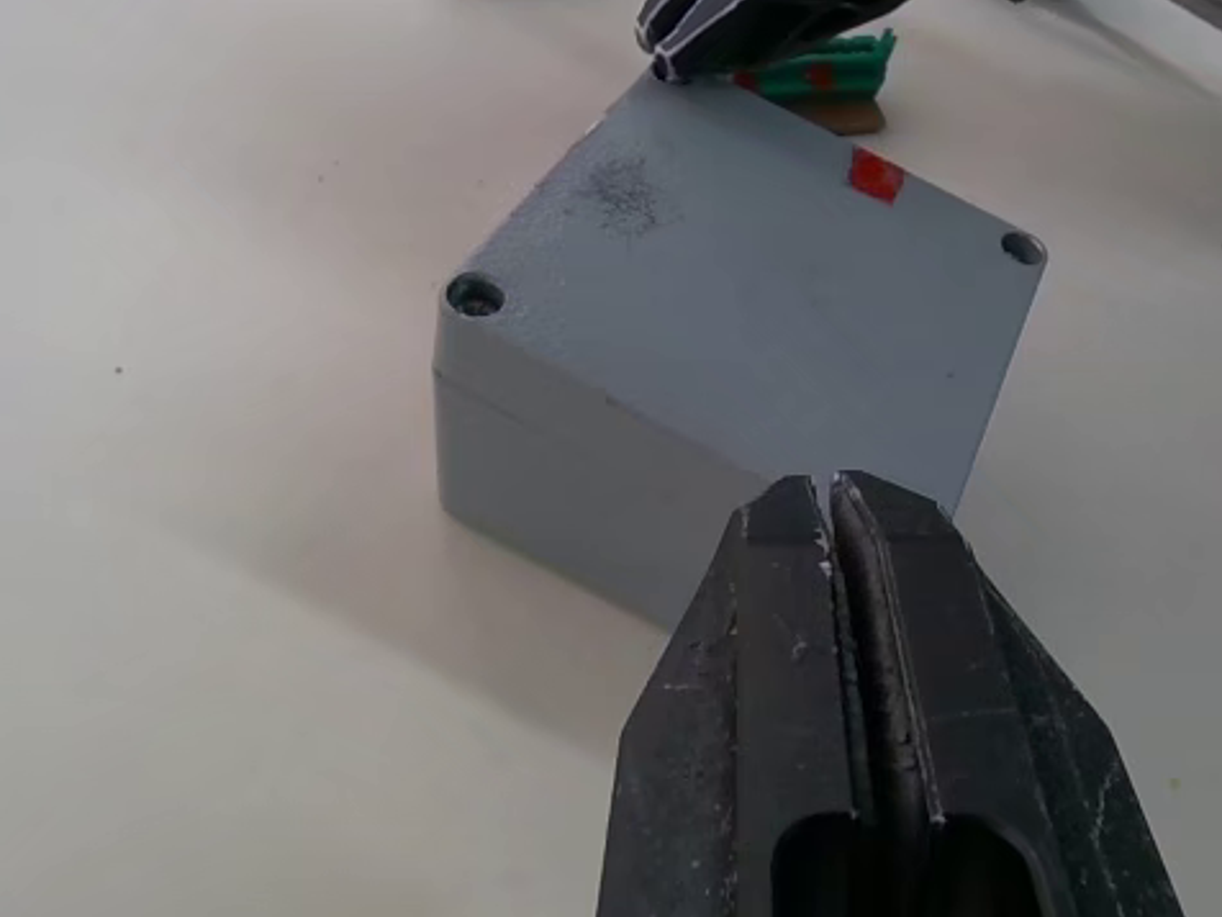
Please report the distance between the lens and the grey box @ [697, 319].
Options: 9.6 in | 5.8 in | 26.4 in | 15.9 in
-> 5.8 in
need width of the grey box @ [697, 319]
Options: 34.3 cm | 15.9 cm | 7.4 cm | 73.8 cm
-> 7.4 cm
